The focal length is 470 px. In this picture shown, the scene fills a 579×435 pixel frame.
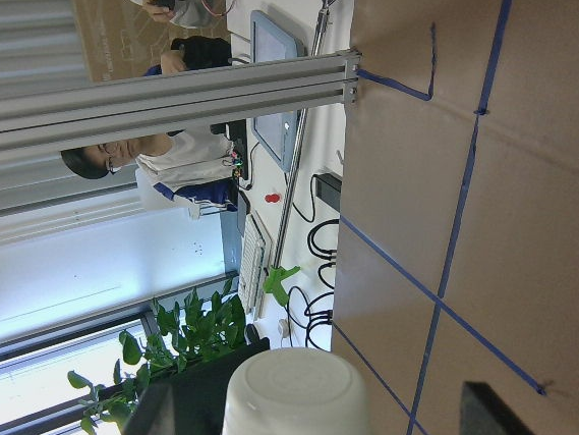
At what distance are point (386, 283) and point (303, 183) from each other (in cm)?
38.7

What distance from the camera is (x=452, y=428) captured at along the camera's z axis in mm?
660

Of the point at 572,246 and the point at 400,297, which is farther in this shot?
the point at 400,297

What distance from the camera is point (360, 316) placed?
817 millimetres

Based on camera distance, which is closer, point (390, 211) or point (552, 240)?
point (552, 240)

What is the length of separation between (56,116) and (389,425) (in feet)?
2.32

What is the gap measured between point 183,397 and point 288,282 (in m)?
0.40

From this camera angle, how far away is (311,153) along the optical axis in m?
0.98

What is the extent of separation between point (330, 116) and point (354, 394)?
739 mm

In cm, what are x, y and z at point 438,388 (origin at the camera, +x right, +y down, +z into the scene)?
(20.9, 24.0, 66.6)

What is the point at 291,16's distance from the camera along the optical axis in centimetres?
92.7

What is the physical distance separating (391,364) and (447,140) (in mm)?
396

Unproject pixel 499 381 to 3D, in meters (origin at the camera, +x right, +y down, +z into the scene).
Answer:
(0.245, 0.192, 0.555)

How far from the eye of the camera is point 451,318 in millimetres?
605

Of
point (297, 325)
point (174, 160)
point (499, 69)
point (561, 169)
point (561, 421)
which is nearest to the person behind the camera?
point (561, 169)

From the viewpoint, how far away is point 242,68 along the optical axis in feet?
1.86

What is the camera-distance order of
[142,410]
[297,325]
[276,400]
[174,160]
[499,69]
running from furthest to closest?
[174,160] > [297,325] > [499,69] > [276,400] > [142,410]

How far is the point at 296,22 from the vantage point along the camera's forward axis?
0.91 meters

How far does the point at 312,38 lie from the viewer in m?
0.87

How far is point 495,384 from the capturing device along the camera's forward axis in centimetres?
56.1

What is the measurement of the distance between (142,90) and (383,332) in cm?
51.2

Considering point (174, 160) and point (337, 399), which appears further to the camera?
point (174, 160)

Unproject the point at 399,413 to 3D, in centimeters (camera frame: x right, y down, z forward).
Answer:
(18.1, 32.2, 77.8)
